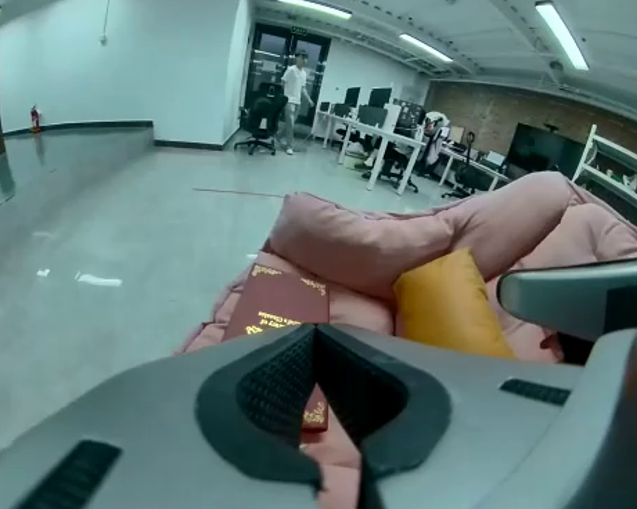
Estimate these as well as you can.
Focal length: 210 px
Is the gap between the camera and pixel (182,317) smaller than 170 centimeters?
Yep.
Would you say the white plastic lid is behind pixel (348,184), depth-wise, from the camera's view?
I can't spot any white plastic lid.
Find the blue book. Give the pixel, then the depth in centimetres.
This photo doesn't show any blue book.
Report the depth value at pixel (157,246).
100 centimeters.
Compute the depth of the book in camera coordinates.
39 centimeters.
